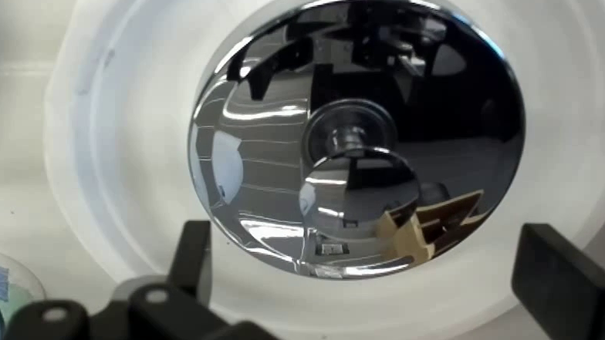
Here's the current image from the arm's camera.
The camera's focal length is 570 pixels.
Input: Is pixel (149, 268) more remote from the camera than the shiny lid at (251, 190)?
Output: yes
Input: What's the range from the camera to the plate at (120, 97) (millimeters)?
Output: 207 mm
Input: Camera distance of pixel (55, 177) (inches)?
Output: 8.5 in
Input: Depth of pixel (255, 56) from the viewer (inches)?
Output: 7.4 in
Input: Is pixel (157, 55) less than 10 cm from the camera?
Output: no
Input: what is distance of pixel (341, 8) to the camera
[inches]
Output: 7.1 in
